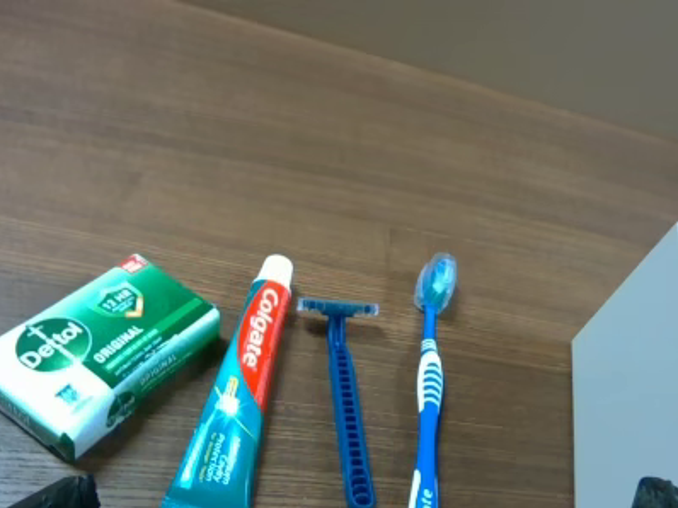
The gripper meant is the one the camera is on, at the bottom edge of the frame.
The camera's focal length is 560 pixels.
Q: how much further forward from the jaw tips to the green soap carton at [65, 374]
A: Around 109 mm.
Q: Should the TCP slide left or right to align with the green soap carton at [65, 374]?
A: Left.
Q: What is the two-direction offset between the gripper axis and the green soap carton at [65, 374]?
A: Left 116 mm / down 45 mm.
